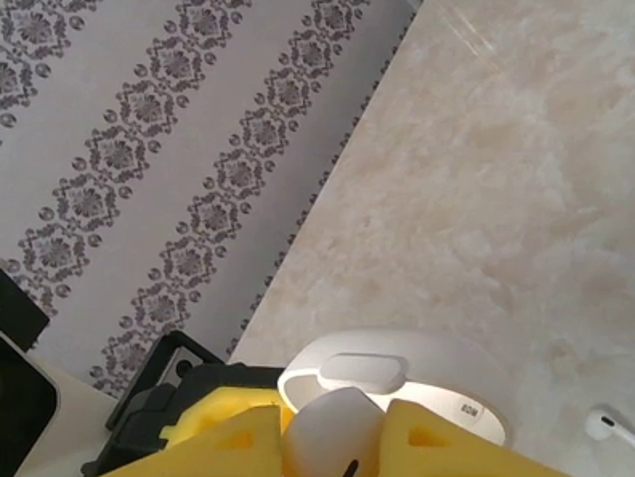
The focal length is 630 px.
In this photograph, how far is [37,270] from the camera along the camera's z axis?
646mm

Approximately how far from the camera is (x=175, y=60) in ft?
2.288

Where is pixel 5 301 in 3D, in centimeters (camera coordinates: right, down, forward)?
(-7.9, 1.6, 16.1)

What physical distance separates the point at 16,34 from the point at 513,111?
18.94 inches

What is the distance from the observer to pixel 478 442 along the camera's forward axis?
80mm

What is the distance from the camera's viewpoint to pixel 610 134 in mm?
470

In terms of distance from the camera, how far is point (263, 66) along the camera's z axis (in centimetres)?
75.7

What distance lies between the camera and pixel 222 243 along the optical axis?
75.5 centimetres

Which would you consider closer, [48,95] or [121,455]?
[121,455]

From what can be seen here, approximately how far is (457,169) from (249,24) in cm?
32.6

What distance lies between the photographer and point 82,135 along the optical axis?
25.71 inches

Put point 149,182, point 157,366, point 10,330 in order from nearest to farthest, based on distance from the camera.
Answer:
point 10,330 < point 157,366 < point 149,182

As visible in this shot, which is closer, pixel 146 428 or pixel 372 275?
pixel 146 428

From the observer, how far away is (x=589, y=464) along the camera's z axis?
0.366 meters

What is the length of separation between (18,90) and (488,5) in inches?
19.66

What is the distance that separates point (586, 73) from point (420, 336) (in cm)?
48.5

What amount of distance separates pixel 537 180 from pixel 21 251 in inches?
19.51

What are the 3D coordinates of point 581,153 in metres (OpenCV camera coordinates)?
(0.205, -0.066, 0.482)

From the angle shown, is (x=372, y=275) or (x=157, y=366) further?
(x=372, y=275)

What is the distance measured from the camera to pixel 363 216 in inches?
25.67

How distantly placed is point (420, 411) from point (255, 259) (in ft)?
2.293

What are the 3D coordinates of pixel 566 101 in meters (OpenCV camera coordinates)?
(0.210, -0.115, 0.520)

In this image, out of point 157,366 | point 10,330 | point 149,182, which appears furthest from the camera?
point 149,182
